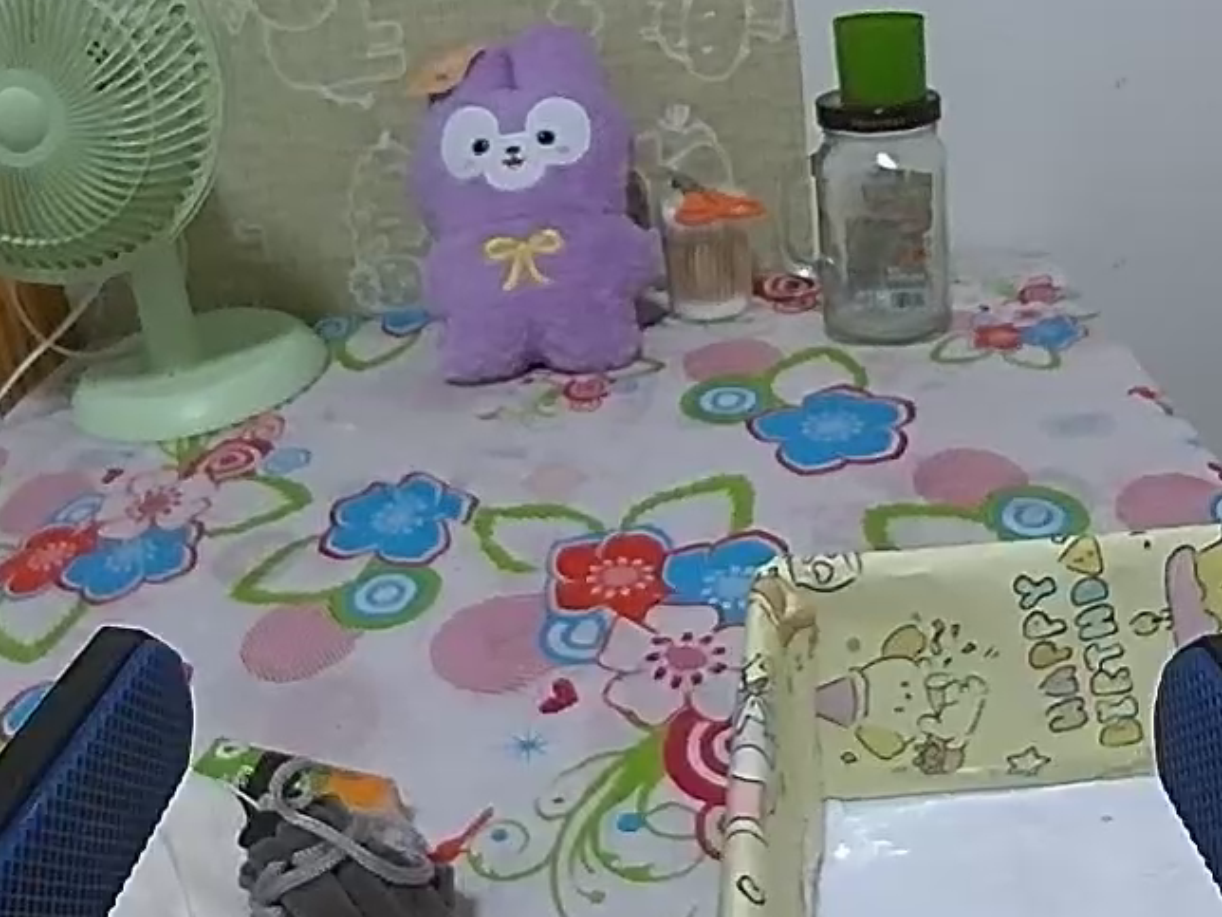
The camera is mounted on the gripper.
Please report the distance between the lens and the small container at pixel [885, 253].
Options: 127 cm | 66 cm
66 cm
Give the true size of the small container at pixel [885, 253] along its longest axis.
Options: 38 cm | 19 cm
19 cm
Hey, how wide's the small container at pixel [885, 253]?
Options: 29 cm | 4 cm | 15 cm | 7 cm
7 cm
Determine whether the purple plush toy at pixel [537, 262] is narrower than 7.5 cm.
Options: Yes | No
No
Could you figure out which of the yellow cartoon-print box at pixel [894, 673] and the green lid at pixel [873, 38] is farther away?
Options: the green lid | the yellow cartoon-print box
the green lid
